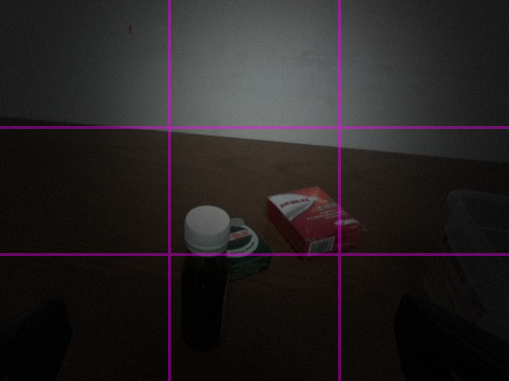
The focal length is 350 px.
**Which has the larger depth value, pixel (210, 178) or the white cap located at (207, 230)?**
Pixel (210, 178) is deeper.

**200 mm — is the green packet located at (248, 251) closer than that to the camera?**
no

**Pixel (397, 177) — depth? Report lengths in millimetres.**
The camera is 551 mm from pixel (397, 177).

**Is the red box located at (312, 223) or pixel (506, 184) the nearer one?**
Should be the red box located at (312, 223).

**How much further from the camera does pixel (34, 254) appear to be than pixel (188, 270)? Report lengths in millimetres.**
Depth difference is 99 mm.

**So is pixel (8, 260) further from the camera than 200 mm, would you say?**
yes

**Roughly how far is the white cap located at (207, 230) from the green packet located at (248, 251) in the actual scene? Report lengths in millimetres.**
That's roughly 121 mm.

